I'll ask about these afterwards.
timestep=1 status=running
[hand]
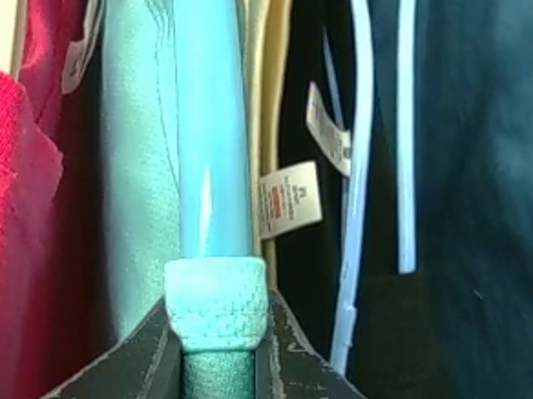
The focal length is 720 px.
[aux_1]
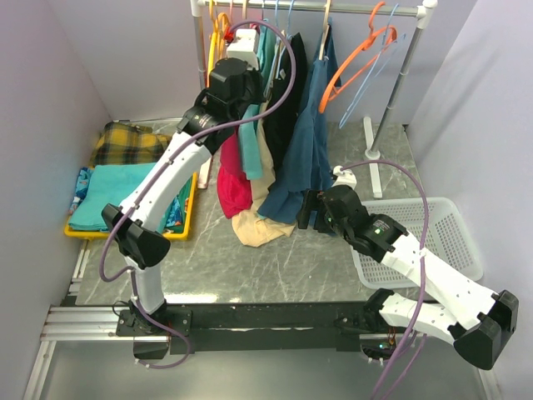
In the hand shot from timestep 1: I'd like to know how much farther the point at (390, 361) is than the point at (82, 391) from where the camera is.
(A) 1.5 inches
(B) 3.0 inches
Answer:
(B) 3.0 inches
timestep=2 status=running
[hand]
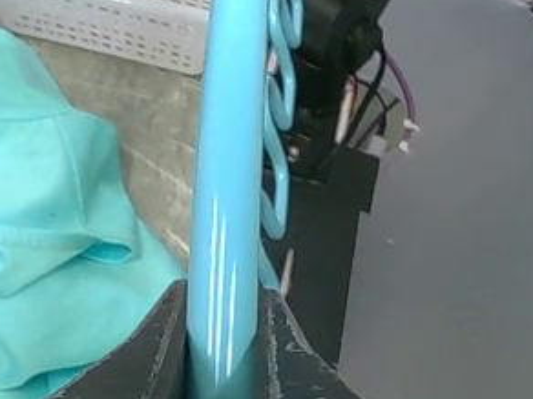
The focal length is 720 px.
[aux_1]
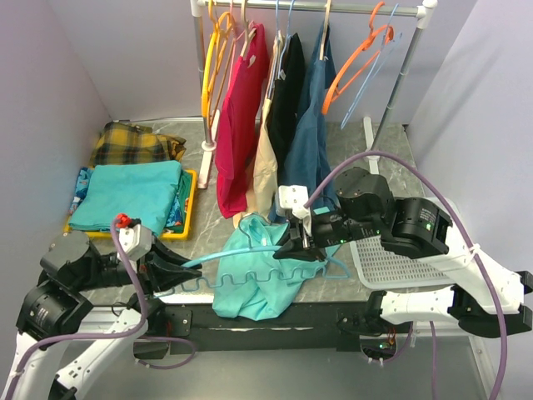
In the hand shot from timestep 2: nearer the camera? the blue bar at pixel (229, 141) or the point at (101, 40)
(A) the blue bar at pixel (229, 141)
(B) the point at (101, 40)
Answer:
(A) the blue bar at pixel (229, 141)
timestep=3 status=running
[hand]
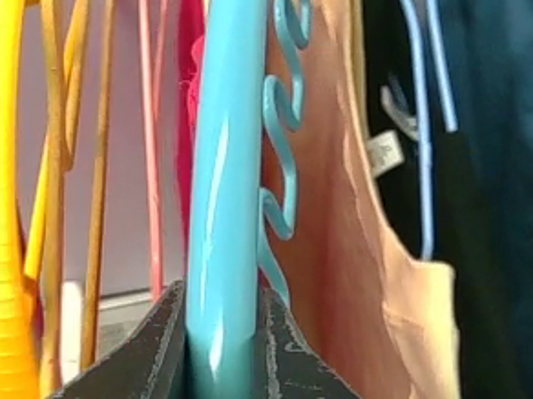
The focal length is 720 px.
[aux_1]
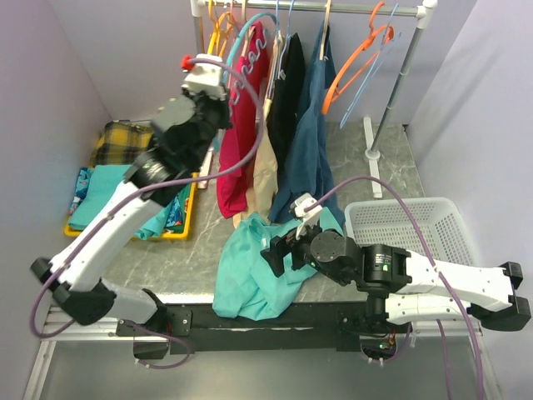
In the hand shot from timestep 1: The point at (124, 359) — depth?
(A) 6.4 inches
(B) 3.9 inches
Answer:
(B) 3.9 inches
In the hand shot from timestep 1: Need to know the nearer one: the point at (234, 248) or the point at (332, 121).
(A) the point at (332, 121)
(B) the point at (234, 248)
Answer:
(B) the point at (234, 248)
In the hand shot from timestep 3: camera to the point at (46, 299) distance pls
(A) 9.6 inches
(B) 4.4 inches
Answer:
(A) 9.6 inches
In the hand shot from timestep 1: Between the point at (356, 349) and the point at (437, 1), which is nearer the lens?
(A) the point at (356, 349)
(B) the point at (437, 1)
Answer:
(A) the point at (356, 349)
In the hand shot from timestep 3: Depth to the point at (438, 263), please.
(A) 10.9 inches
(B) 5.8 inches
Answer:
(A) 10.9 inches
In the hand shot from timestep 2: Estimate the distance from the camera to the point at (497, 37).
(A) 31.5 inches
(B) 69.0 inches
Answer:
(A) 31.5 inches
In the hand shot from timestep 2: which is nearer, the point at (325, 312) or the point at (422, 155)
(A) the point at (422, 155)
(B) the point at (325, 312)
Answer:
(B) the point at (325, 312)
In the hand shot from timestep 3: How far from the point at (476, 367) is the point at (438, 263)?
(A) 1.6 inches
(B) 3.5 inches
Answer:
(A) 1.6 inches
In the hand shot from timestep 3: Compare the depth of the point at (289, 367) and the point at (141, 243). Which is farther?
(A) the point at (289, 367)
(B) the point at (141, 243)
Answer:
(B) the point at (141, 243)
